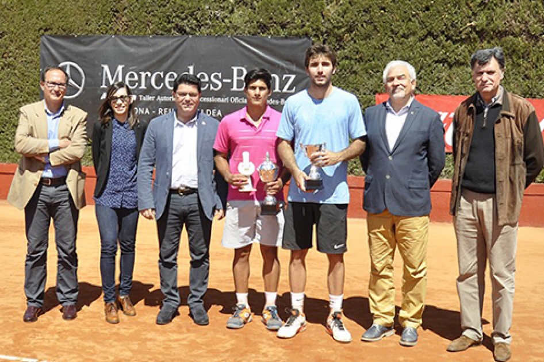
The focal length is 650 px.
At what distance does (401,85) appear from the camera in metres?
4.65

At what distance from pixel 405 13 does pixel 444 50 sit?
0.93 meters

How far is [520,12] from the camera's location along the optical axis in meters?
10.9

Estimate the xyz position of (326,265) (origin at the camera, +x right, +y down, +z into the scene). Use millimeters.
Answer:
(626, 968, 7359)

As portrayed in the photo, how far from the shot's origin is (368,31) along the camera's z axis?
1124 cm

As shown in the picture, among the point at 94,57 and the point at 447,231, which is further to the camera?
the point at 94,57

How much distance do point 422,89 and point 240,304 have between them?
713cm

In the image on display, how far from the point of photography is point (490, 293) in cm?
631

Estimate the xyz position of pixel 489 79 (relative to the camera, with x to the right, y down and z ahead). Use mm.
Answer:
(1502, -706, 4465)

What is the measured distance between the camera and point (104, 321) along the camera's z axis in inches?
201

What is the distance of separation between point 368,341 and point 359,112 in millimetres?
1685

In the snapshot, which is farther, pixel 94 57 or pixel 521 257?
pixel 94 57

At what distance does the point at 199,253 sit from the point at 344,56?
709cm

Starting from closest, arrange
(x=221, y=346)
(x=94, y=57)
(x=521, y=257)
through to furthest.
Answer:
(x=221, y=346) < (x=521, y=257) < (x=94, y=57)

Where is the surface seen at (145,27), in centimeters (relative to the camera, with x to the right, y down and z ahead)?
(-236, -287, 1206)

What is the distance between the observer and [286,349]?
14.9 feet

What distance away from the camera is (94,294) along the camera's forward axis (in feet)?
19.3

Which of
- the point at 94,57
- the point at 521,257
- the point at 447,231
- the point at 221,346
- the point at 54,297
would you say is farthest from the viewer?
the point at 94,57

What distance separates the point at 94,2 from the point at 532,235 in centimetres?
887

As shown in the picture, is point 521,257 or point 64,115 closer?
point 64,115

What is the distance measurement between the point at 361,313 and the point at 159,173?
6.83 feet

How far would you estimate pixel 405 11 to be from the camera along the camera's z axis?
36.3ft

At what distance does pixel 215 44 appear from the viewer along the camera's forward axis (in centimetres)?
1149
